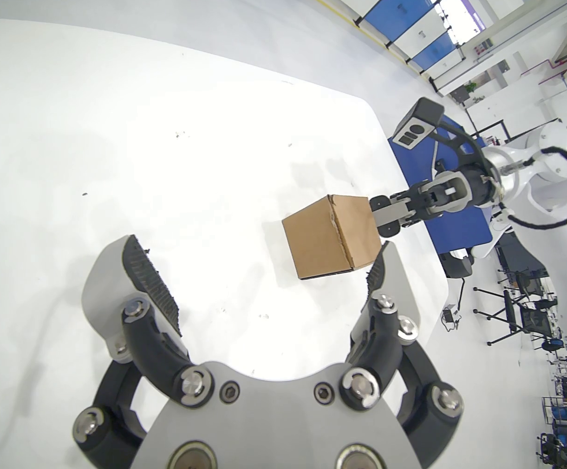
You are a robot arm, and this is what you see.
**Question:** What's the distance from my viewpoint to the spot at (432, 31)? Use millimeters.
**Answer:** approx. 3968mm

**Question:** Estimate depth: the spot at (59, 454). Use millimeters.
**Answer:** approx. 111mm

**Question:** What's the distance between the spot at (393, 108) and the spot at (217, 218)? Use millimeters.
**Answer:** approx. 3842mm

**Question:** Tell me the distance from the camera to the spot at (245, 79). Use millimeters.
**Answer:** approx. 339mm

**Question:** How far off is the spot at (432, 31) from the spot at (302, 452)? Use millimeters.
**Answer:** approx. 6185mm

